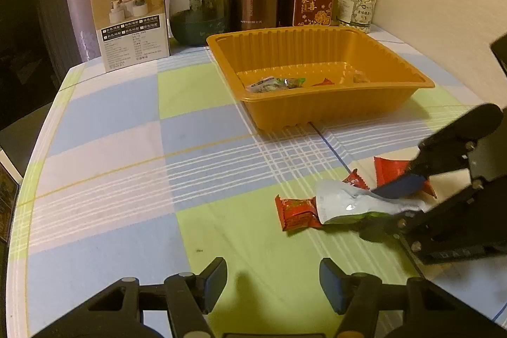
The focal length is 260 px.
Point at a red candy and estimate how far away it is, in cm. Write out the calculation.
Position in the image: (299, 213)
Opposite edges: (278, 215), (316, 208)
Apparent size = sqrt((316 - 278)**2 + (215 - 208)**2) = 39 px
True size ~ 3.2 cm
Depth = focal length * true size / apparent size = 260 * 3.2 / 39 = 21.3 cm
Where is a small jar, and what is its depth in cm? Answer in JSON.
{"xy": [356, 7], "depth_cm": 50.1}
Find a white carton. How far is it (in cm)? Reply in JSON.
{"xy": [130, 22], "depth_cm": 32.9}
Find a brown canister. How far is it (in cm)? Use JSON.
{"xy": [254, 1], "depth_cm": 41.9}
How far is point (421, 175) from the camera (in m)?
0.193
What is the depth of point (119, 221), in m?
0.210
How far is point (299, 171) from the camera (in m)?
0.262
